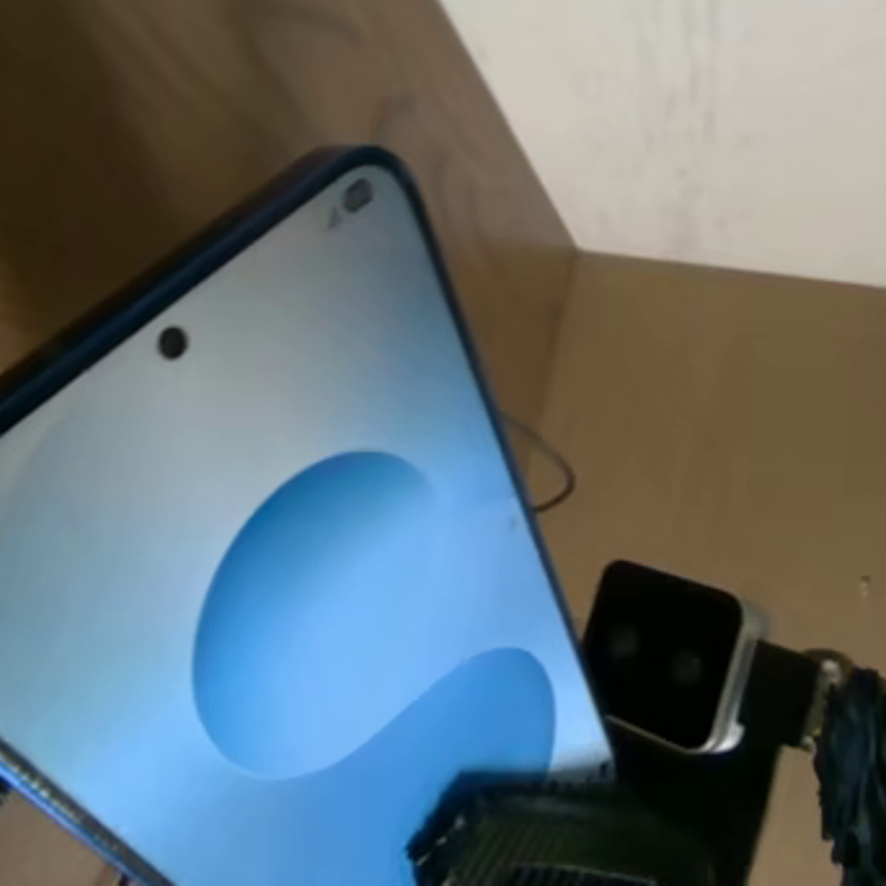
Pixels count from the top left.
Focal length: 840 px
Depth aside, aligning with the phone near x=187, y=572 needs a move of 25 millimeters left and 18 millimeters up.
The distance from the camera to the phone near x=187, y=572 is 90 millimeters.
